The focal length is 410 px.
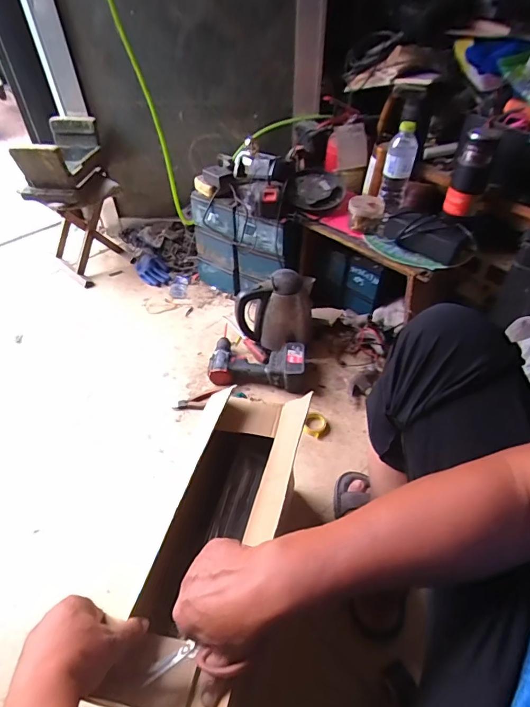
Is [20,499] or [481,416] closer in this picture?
[481,416]

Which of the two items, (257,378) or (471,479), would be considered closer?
(471,479)

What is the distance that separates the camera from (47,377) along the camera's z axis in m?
1.128

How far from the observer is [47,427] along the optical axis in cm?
100.3

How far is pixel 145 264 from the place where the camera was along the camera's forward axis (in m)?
1.438

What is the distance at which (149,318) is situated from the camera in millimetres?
1268

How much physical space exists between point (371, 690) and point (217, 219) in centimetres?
110.7

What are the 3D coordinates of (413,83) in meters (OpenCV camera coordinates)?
(0.368, -0.671, 1.029)

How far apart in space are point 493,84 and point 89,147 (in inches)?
46.80

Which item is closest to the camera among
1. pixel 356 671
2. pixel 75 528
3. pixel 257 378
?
pixel 356 671

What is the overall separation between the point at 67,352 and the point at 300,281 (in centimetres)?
69.2

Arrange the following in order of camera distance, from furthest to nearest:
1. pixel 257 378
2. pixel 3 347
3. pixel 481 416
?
pixel 3 347, pixel 257 378, pixel 481 416

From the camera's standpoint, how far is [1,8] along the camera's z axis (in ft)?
3.931

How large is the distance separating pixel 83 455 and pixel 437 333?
81.6cm

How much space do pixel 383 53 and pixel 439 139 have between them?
287 mm

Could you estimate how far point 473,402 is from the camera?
453 mm

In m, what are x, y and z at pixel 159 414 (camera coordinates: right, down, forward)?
(-0.257, 0.147, 1.009)

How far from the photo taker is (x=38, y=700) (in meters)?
0.313

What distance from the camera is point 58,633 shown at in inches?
14.72

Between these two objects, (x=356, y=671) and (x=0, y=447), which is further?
(x=0, y=447)

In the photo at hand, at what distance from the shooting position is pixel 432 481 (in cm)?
36.9

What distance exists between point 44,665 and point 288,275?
87.2 cm

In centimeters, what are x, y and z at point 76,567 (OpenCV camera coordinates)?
(-35.6, 40.5, 78.5)
